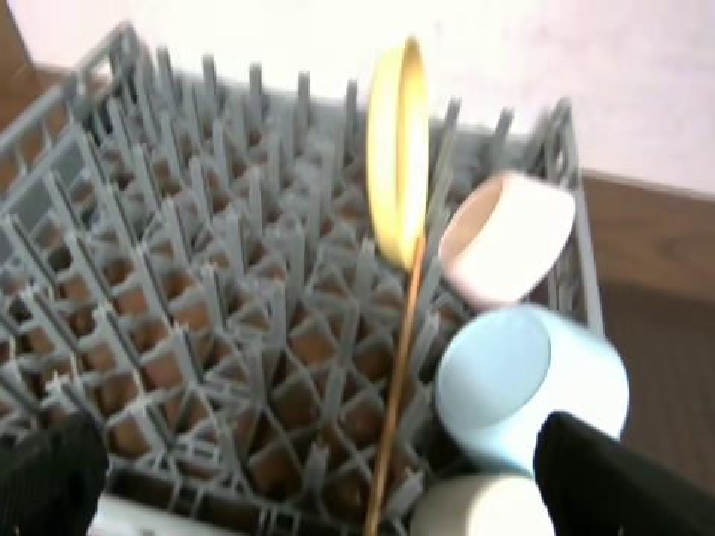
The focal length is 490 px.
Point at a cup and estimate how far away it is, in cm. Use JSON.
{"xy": [529, 367], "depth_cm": 28.3}
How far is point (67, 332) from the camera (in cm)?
37.1
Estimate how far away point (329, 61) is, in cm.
54.1
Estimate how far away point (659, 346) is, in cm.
42.6
